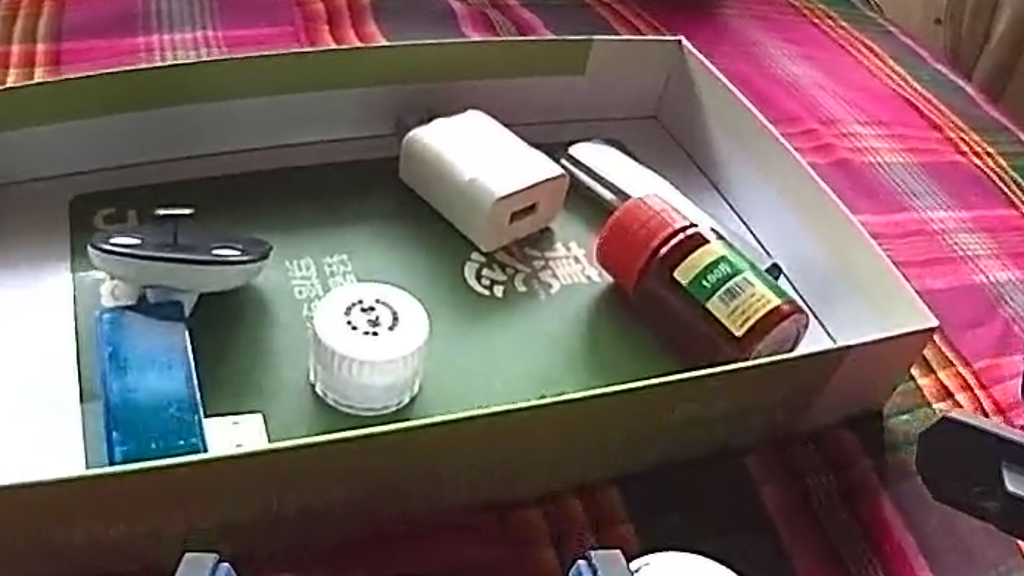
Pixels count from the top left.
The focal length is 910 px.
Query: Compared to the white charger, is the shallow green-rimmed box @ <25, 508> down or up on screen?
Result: Down
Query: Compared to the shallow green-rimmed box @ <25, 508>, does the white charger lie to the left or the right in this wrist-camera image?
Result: Right
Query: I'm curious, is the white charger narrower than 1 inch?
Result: No
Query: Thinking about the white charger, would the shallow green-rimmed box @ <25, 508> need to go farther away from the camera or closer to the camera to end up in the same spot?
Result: Farther
